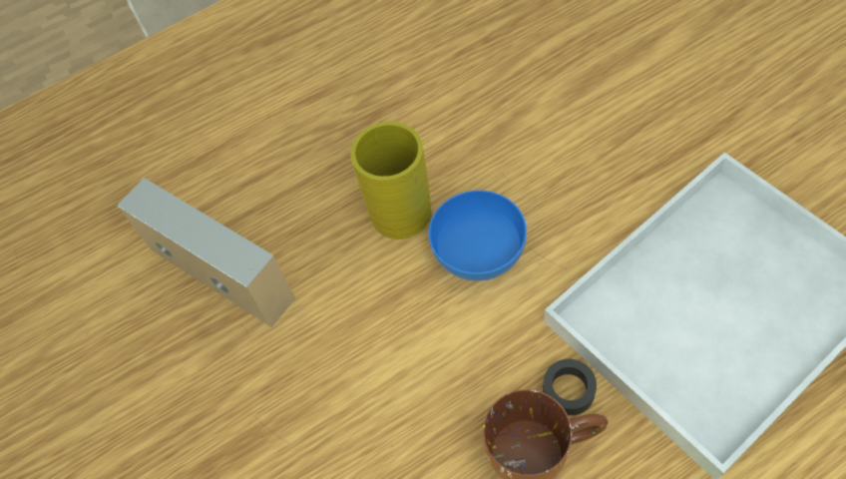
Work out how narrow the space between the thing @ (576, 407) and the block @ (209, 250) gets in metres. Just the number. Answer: 0.27
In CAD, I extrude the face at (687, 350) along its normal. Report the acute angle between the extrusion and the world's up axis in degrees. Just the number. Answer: 0
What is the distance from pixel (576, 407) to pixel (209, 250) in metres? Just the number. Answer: 0.37
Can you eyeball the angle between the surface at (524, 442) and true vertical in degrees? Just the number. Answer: 90
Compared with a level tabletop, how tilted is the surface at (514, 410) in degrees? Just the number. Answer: 85
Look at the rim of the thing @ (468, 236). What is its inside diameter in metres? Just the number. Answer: 0.10
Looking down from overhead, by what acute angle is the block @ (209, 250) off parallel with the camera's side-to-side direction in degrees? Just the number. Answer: 35
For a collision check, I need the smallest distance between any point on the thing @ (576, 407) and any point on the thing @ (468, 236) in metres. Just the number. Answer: 0.11
